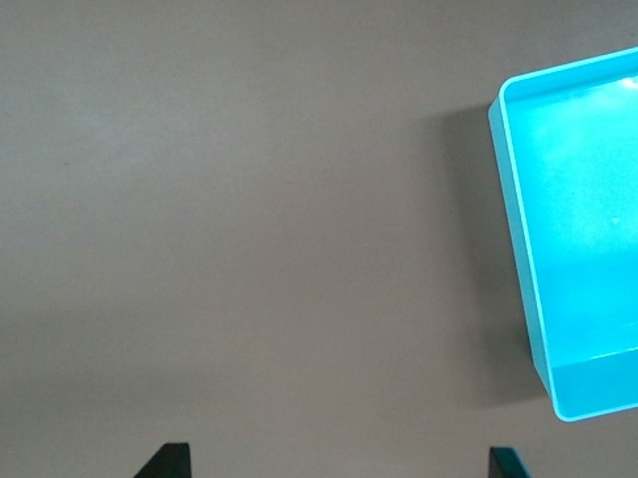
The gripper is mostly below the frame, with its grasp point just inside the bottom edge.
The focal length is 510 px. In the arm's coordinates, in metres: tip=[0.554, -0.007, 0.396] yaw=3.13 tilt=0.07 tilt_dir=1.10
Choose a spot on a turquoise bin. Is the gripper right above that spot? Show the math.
Turquoise bin: at (516, 238)
Where the gripper would land: (374, 263)
Error right in the image ≈ 0.144 m
Error up in the image ≈ 0.030 m
Image right, in the arm's axes = (cos(yaw), sin(yaw)) = (cos(3.13), sin(3.13)) = (-1.000, 0.012)
Image up, in the arm's axes = (-sin(yaw), cos(yaw)) = (-0.012, -1.000)
Move = error right × image right + error up × image up = 0.144 × (-1.000, 0.012) + 0.030 × (-0.012, -1.000) = (-0.144, -0.028) m
New position = tip + move = (0.554, -0.007) + (-0.144, -0.028) = (0.410, -0.035) m
Length of the move = √((-0.144)² + (-0.028)²) = 0.147 m
Lined up (within 0.02 m)? 0.147 ≥ 0.02, so no
